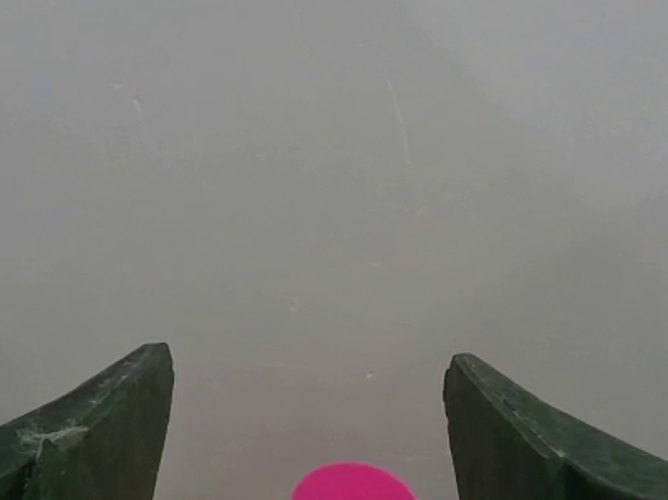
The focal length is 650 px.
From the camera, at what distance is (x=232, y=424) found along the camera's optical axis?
551mm

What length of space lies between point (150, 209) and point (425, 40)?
22.4 centimetres

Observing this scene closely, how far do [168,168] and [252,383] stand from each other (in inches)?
7.51

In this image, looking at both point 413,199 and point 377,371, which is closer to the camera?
point 413,199

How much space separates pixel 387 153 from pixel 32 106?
245 millimetres

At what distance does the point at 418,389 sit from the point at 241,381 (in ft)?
0.485

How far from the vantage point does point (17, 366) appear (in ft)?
1.725

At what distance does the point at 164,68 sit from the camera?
434 millimetres

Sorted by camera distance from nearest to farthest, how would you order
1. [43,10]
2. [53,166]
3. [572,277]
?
[43,10]
[53,166]
[572,277]

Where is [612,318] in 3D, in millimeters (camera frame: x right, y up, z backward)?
(218, -54, -511)

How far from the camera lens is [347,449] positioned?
1.846 feet

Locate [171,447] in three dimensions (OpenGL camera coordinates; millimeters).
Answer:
(-144, -175, -561)

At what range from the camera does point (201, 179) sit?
0.464 meters

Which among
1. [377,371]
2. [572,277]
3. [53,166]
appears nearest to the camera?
[53,166]

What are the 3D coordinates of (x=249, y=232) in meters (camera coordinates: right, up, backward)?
(-0.063, 0.012, -0.481)

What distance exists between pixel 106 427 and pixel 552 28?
408mm

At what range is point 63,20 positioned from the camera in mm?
421

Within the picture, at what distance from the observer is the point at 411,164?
461mm

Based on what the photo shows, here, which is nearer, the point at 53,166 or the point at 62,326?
the point at 53,166

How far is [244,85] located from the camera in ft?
1.438

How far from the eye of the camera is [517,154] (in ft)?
1.507

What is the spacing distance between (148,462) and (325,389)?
41.9cm

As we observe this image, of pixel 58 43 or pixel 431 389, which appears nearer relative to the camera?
pixel 58 43
